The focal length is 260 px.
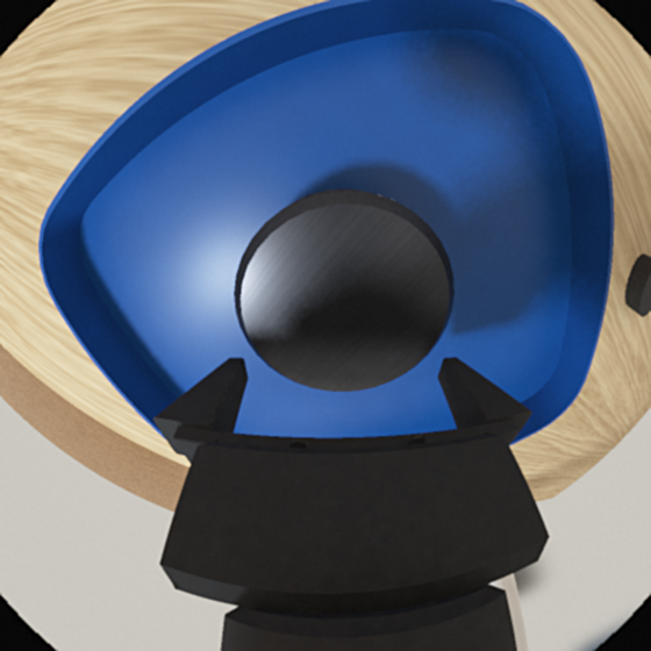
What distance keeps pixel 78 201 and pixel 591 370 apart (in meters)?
0.422

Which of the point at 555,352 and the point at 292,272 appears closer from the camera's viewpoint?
the point at 292,272

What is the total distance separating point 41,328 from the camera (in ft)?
0.467

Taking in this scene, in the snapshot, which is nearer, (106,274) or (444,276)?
(444,276)

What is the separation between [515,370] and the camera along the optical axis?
0.155 meters

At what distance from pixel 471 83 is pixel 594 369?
0.279 metres

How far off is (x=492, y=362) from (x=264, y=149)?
0.179 m

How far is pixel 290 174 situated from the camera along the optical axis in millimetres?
98

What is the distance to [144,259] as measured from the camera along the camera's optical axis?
0.115m

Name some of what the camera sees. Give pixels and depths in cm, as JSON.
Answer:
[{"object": "tray", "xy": [359, 128], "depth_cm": 8.7}, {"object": "can", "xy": [343, 291], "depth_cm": 8.8}]

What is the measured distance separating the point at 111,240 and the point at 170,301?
0.053m

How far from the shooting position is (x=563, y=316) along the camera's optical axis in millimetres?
132

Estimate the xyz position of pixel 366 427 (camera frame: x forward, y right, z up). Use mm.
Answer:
(181, 30, -74)

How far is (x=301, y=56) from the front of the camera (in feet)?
0.224

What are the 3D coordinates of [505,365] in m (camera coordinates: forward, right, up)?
(0.152, 0.126, -0.028)

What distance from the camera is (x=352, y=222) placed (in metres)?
0.076

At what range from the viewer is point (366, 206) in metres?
0.073
